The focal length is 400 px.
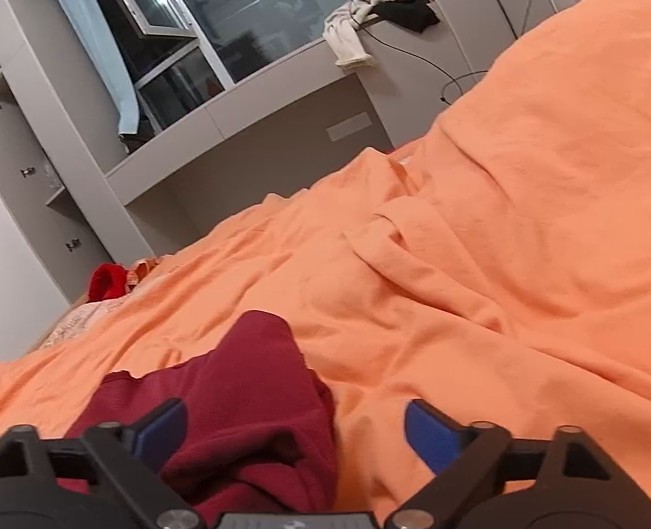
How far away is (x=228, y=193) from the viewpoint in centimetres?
236.6

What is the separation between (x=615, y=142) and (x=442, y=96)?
1.491 metres

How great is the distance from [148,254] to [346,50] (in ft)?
4.695

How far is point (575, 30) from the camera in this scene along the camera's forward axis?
0.286 metres

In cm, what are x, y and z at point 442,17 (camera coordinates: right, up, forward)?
(50.7, 105.3, 141.7)

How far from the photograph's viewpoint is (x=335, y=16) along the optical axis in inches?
62.18

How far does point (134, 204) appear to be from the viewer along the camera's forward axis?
2.009 m

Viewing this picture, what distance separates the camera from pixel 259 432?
0.479 feet

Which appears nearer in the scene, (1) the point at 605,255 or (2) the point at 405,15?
(1) the point at 605,255

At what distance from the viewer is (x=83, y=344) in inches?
25.93

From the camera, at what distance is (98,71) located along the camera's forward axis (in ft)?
6.533

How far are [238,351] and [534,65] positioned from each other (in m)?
0.391

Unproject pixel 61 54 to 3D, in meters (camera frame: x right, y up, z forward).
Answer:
(-1.503, 1.299, 1.750)

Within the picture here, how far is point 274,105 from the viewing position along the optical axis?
1680 mm

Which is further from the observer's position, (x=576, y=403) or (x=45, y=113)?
(x=45, y=113)

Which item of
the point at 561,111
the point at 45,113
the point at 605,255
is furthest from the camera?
the point at 45,113

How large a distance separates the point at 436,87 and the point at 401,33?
275mm

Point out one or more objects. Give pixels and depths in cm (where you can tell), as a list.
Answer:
- grey window ledge (270, 94)
- small bright red cloth (108, 281): 138.4 cm
- garment (248, 408)
- pale cloth (351, 29): 146.0 cm
